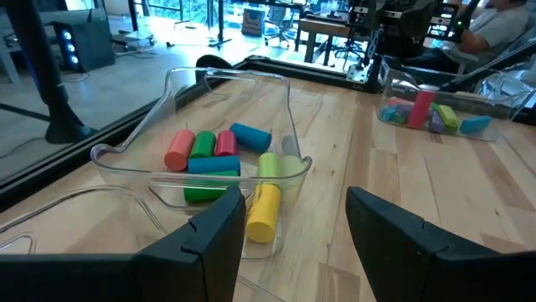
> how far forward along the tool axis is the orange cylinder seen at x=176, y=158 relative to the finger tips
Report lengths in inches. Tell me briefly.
8.9 in more.
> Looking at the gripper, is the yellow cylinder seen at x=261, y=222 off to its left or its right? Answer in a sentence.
For the yellow cylinder seen at x=261, y=222, it's left.
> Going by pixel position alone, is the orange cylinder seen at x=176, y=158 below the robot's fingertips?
No.
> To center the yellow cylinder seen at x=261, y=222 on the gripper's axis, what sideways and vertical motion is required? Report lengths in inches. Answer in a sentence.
Go 0.8 in left and 3.8 in down.
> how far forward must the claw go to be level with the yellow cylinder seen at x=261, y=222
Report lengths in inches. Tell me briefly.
Still 5.1 in.
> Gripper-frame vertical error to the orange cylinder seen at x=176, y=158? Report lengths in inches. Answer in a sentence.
It's 2.7 in down in the gripper's frame.
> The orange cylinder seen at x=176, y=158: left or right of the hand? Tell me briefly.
The orange cylinder seen at x=176, y=158? left.
